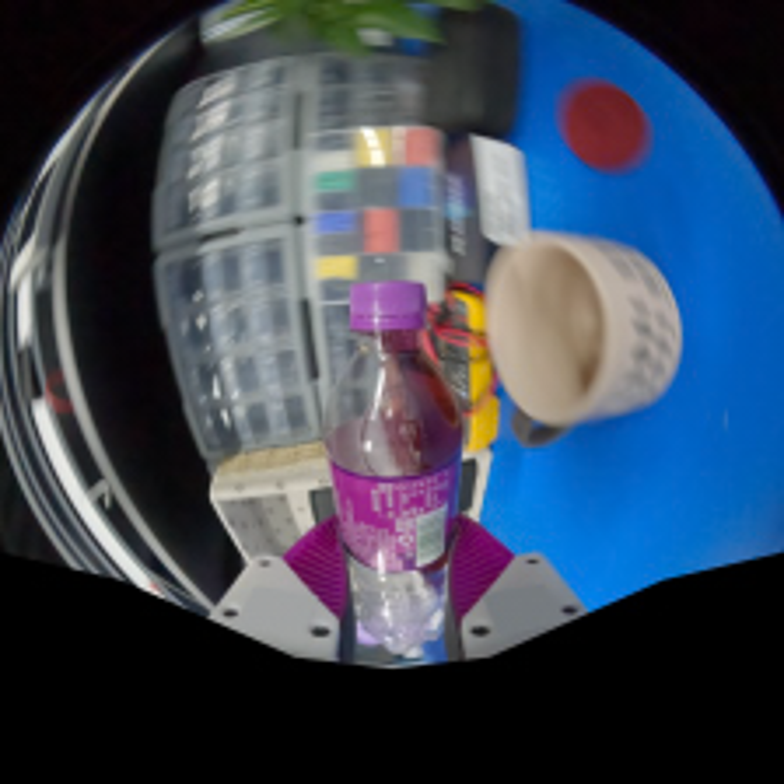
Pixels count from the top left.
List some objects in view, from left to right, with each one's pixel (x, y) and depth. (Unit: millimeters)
- clear plastic organizer box: [229, 309]; 304 mm
- white box: [267, 502]; 401 mm
- yellow multimeter: [467, 369]; 313 mm
- beige mug: [579, 327]; 181 mm

